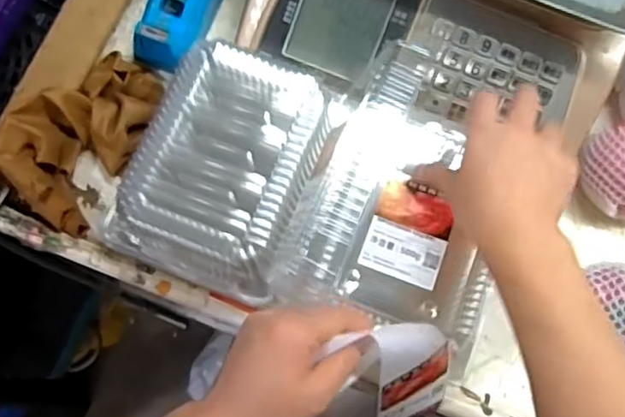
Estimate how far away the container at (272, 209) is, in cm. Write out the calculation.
Edge pixels: (117, 250), (471, 250)
True size ≈ 28.3 cm
Apparent size = 471 - 117 = 354 px
Focal length ≈ 640 px
Distance from the camera = focal length · true size / apparent size = 640 · 28.3 / 354 = 51.2 cm
